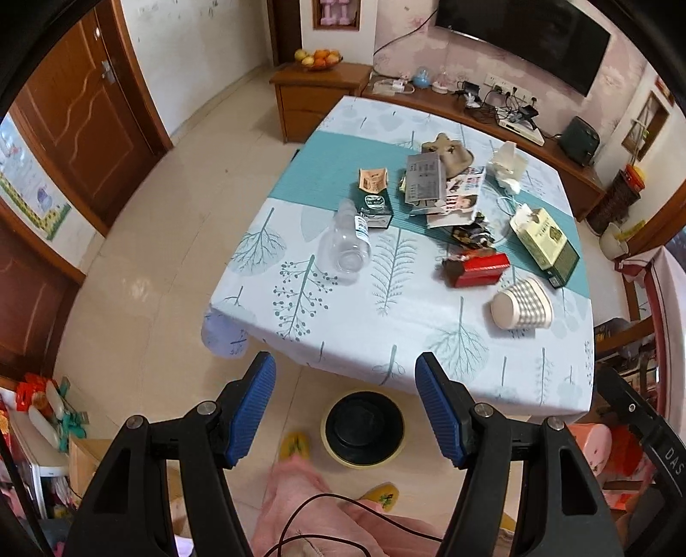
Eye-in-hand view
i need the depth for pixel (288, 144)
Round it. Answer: 149 cm
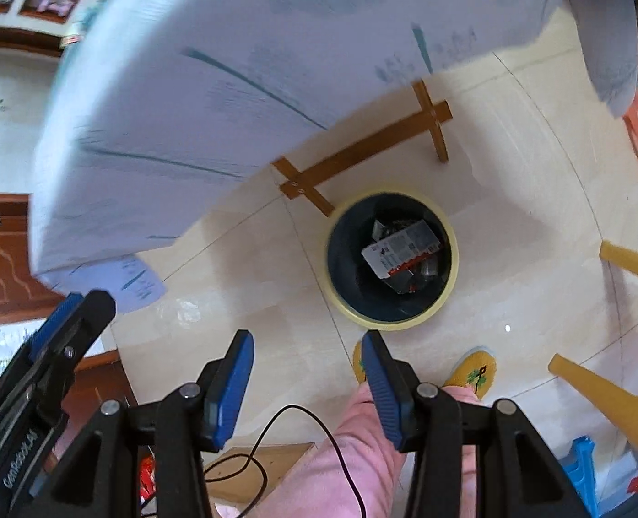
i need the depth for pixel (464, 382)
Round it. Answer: 55 cm
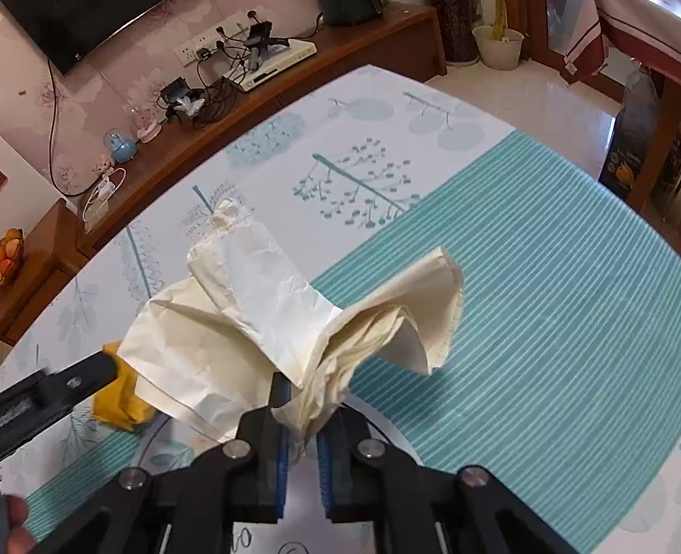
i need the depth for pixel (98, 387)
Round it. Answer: 14 cm
